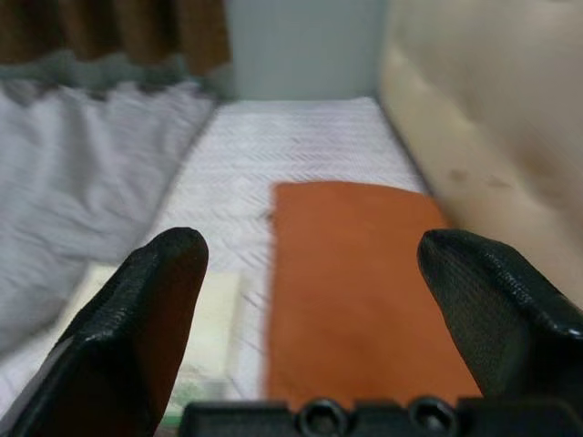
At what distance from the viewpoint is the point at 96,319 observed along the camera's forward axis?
62 millimetres

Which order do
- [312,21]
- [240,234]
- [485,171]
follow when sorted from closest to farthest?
[485,171]
[240,234]
[312,21]

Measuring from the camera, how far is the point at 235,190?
0.655 metres

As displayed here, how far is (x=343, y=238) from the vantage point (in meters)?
0.403

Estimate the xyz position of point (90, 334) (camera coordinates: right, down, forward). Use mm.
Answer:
(-33, 19, 60)

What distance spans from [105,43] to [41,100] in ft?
0.713

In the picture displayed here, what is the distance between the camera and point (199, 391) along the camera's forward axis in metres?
0.371

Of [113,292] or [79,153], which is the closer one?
[113,292]

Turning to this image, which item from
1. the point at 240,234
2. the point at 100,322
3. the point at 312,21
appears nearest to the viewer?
the point at 100,322

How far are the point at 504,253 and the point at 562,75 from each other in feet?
1.100

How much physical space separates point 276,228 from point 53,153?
52.7cm

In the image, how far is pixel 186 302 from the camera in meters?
0.086

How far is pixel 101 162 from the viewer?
2.211 ft

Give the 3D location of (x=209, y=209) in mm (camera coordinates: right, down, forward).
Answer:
(-135, -10, 612)

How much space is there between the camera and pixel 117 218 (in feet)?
1.842

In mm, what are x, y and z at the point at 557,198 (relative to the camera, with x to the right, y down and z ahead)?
(235, -16, 322)

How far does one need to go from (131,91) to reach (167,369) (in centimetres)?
97.6

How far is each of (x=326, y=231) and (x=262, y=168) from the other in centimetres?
32.6

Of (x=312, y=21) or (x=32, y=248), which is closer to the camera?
(x=32, y=248)

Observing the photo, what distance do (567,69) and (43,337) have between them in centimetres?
59.5

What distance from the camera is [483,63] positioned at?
44.3 cm

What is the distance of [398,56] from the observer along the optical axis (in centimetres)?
74.9

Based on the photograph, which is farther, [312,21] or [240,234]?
[312,21]
